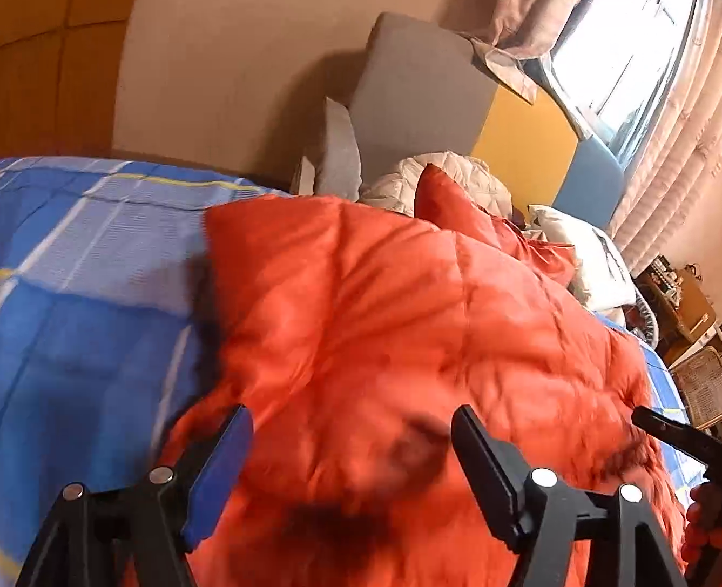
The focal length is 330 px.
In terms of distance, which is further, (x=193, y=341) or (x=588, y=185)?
(x=588, y=185)

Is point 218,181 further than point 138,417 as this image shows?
Yes

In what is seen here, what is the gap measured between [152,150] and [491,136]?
1350 millimetres

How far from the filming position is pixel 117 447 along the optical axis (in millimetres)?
109

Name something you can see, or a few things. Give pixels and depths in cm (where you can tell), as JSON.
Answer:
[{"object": "blue plaid cover", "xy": [42, 301]}, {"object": "cluttered side table", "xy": [685, 301]}, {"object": "orange puffer jacket", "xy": [393, 322], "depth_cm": 14.8}]

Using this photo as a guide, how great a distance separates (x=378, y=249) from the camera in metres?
0.163

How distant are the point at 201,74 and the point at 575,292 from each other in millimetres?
1461

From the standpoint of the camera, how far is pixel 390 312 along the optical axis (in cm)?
14.9

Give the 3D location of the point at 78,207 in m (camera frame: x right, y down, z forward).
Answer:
(-0.231, -0.081, 0.199)

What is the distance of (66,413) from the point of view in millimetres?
104

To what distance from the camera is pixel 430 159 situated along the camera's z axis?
2.479 feet

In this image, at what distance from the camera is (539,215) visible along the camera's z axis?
32.36 inches

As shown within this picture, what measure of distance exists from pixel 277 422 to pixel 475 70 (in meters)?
1.070

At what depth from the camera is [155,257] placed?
7.79 inches

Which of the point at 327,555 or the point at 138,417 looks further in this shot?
the point at 138,417

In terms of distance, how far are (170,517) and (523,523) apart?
3.31 inches

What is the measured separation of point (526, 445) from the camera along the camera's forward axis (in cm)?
12.9

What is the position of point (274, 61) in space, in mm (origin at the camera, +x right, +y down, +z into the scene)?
(-308, -877, 1009)
